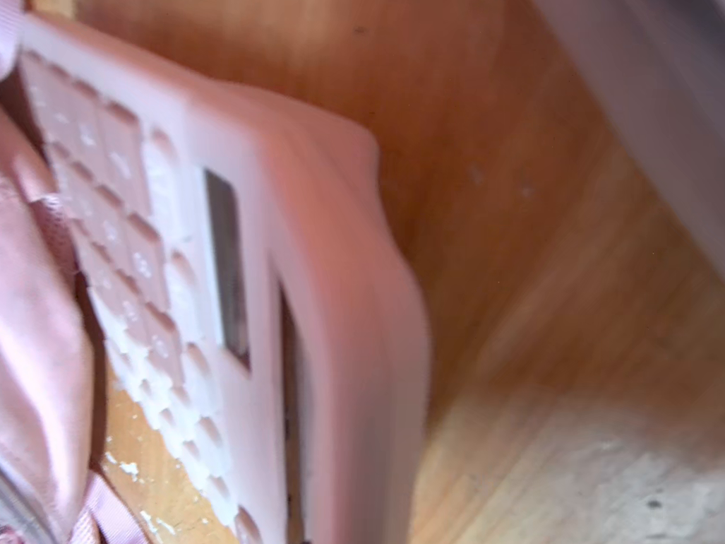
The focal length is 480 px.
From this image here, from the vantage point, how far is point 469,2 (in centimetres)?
7.9

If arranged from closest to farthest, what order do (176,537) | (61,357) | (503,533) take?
(503,533)
(61,357)
(176,537)

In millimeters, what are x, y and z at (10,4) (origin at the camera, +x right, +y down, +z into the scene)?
(-108, -76, 142)

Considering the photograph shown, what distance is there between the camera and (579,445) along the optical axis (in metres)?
0.094

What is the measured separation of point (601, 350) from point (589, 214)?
2.3 cm

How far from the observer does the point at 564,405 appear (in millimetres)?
92

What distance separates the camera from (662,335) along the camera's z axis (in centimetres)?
7.9

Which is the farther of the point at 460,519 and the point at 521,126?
the point at 460,519

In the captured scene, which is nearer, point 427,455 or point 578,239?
point 578,239

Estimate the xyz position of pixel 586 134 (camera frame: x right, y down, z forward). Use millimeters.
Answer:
(34, -19, 76)

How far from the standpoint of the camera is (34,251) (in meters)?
0.162

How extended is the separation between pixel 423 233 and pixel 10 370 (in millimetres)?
167

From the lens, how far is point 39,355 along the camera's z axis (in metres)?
0.172

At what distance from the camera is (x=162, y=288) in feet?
0.337

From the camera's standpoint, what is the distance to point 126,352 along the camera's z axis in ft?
0.488

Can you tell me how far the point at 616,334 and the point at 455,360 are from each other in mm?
31

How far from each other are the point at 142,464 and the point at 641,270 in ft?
0.758

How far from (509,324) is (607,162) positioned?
32 mm

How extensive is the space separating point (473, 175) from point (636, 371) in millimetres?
42

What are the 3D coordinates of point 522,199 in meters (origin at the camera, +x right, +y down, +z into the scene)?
(0.027, -0.011, 0.084)

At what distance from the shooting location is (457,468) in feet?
0.367

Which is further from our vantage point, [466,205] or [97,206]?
[97,206]

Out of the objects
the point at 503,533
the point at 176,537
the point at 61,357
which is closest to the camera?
the point at 503,533
